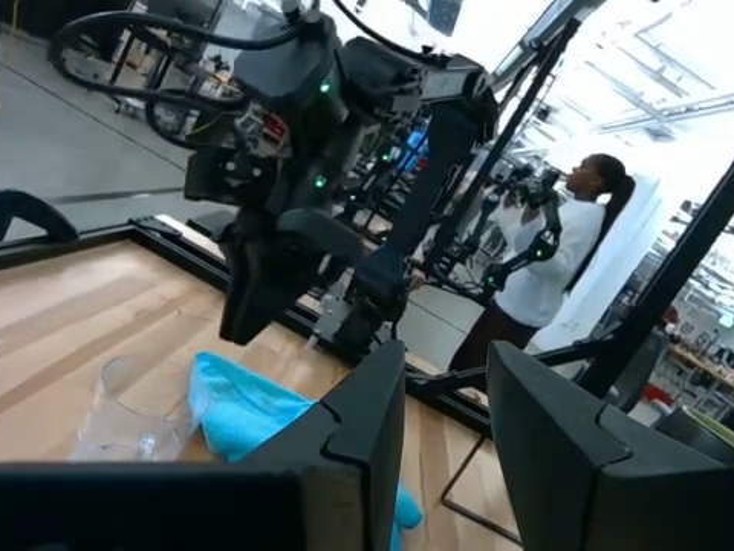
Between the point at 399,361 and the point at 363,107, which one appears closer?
the point at 399,361

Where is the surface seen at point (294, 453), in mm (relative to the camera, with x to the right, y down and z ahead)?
(-9, 22, 61)

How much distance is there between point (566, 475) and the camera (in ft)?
0.201

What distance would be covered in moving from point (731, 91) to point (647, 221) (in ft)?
3.716

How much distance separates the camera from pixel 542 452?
0.228 feet

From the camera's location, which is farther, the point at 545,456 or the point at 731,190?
the point at 731,190

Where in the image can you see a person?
(566,251)

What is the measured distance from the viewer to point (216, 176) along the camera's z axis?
36.3 centimetres

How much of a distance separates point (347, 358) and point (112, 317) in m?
0.336

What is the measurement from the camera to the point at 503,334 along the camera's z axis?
7.699 feet

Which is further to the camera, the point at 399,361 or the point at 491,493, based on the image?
the point at 491,493

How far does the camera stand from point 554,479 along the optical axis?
0.215ft

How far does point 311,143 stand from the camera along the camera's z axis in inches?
14.51

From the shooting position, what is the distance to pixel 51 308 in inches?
20.60

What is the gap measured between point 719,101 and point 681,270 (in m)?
3.958

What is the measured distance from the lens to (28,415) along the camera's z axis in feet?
1.289

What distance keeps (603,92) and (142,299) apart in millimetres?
4882

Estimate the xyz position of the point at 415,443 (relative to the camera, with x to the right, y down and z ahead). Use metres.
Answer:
(0.065, 0.221, 0.649)
